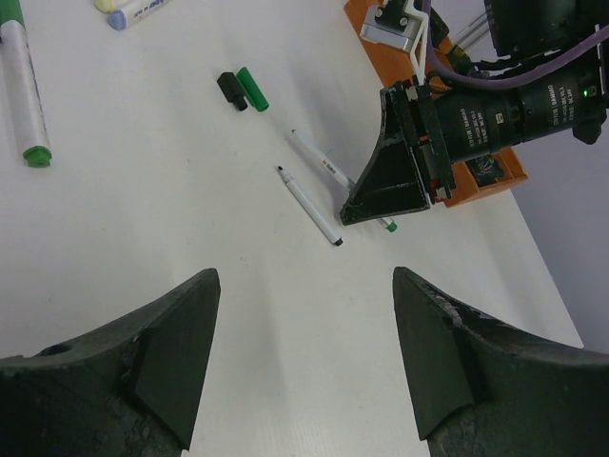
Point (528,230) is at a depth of 703 millimeters.
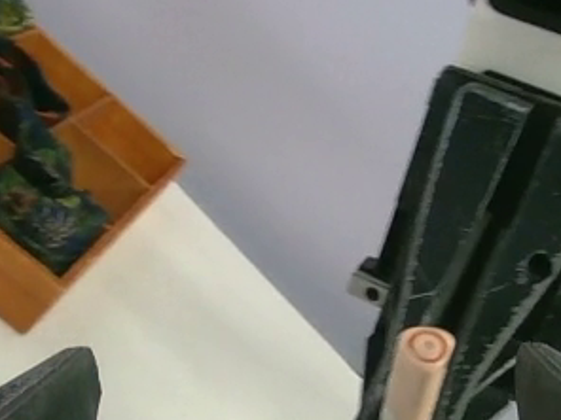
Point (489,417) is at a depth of 239 millimeters.
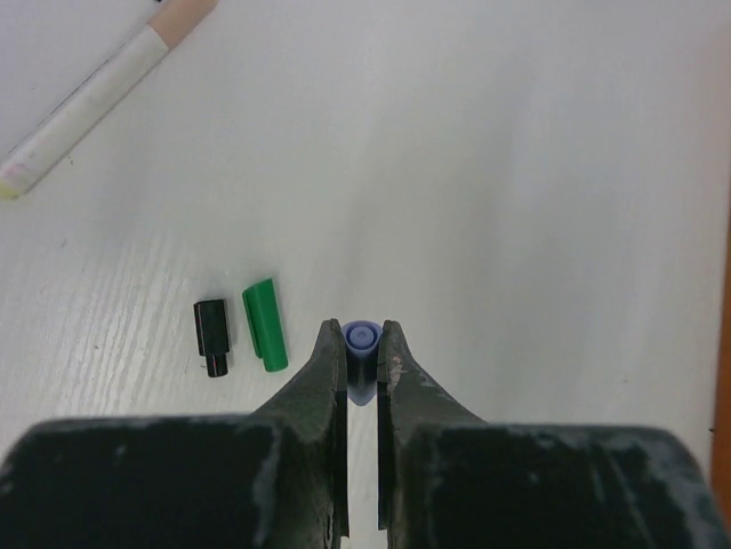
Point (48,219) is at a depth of 184 millimeters.
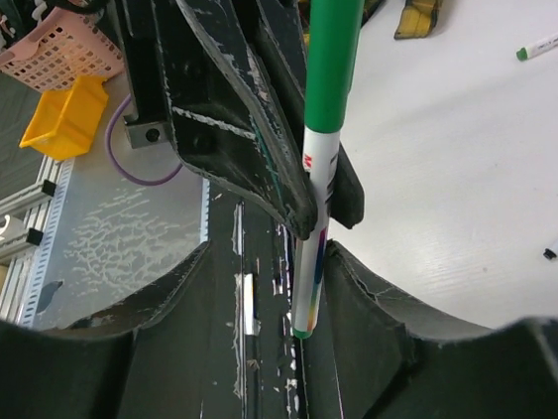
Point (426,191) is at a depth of 400 millimeters.
